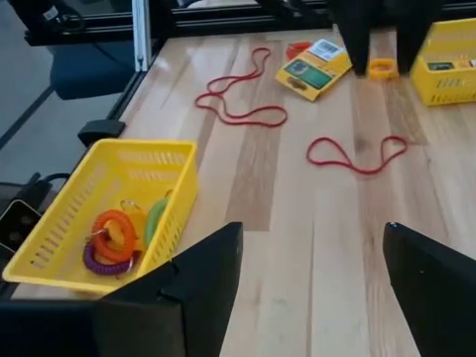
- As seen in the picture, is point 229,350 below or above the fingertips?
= Below.
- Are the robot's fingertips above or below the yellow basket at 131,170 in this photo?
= Below.
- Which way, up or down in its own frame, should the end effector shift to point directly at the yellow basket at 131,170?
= Down.
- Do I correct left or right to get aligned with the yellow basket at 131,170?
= left
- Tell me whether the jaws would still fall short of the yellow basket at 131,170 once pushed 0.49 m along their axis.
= No.
